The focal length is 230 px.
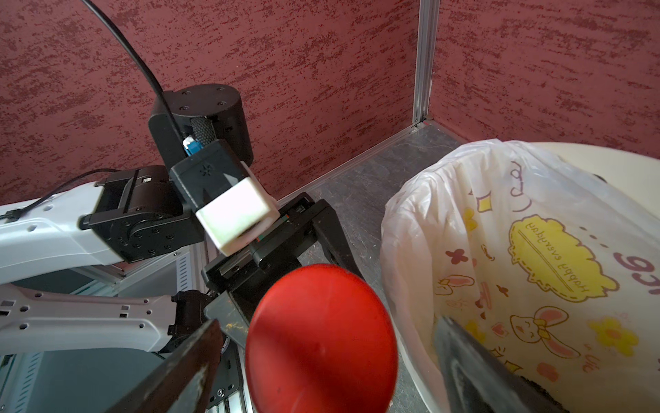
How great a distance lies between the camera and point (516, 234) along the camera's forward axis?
0.263m

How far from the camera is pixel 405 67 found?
66.1cm

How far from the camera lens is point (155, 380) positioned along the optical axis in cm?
6.4

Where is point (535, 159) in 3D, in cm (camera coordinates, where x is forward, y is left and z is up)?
(21.9, -19.8, 3.7)

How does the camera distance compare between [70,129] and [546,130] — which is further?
[546,130]

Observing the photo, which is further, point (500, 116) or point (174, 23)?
point (500, 116)

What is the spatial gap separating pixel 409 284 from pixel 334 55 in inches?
20.93

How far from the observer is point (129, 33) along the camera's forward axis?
0.379 m

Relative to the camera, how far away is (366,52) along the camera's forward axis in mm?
582

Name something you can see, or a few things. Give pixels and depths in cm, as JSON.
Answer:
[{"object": "white printed bag", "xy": [499, 249], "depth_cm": 26.6}, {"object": "red lid", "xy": [322, 342], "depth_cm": 9.3}]

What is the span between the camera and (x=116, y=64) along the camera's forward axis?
0.395m

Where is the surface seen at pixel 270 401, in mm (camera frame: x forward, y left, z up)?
(87, 21, -70)

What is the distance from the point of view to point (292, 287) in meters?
0.102

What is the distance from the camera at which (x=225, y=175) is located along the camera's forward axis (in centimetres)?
11.1

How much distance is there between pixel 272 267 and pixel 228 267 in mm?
33

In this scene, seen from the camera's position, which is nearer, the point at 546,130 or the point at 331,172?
the point at 546,130

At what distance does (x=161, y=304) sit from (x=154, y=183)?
0.246 metres

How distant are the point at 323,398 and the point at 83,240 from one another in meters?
0.225
